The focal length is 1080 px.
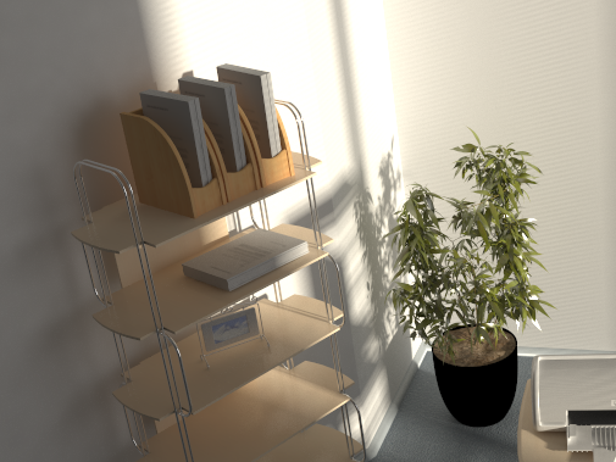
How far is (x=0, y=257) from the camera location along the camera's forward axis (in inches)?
114

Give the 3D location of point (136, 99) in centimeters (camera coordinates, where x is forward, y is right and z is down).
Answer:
(309, -48, -37)

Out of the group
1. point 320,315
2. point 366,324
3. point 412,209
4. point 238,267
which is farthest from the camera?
point 366,324

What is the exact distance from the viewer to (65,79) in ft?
9.60

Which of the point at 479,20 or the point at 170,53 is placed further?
the point at 479,20

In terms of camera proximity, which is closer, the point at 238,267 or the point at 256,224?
the point at 238,267

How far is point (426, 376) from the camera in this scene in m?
4.56

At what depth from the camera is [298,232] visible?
3297mm

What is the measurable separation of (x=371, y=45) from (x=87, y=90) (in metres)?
1.40

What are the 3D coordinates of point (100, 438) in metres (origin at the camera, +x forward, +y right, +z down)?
(3.24, -0.61, 0.62)

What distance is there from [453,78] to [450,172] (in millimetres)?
398

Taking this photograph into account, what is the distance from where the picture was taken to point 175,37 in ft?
10.3

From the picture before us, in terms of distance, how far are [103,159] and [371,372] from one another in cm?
153

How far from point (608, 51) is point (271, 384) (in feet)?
5.75

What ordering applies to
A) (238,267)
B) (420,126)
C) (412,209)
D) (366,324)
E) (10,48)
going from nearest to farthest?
(10,48)
(238,267)
(412,209)
(366,324)
(420,126)

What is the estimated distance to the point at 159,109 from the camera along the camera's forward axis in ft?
9.44

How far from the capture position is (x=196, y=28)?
3.18 m

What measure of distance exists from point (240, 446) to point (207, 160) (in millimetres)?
879

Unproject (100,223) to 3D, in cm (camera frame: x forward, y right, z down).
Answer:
(291, -55, -2)

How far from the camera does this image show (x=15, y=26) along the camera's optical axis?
2.80 m

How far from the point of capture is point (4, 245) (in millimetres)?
2906

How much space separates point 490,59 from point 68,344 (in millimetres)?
1972
